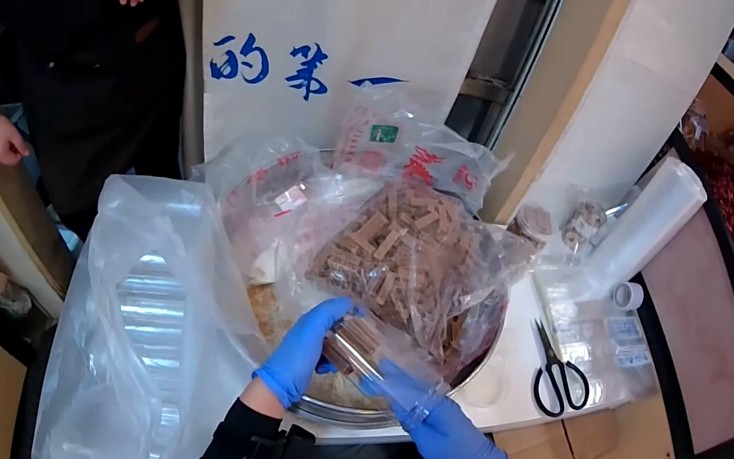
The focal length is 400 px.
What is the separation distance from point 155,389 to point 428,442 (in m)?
0.293

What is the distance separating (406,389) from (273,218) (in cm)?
36.8

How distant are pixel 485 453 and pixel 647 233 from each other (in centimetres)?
55.0

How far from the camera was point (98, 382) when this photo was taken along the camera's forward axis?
38.9 cm

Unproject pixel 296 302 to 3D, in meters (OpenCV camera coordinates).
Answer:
(-0.103, 0.107, 0.575)

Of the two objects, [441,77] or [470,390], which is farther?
[441,77]

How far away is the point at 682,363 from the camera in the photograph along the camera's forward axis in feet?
1.819

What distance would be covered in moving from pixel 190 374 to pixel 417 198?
41.3 cm

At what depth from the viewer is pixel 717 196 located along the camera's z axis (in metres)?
0.562

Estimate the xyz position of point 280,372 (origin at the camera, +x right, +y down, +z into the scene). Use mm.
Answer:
(-87, 147, 383)

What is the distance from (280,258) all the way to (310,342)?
184mm

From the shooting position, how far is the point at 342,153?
0.680 metres

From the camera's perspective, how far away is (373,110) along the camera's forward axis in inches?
23.42

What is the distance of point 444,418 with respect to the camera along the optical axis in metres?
0.365

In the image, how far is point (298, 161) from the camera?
2.180 ft

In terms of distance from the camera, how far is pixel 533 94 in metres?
0.703

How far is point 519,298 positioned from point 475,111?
41.5 centimetres

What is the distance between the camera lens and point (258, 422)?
1.207 ft

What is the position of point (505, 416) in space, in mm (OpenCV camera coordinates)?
(216, 282, 535)
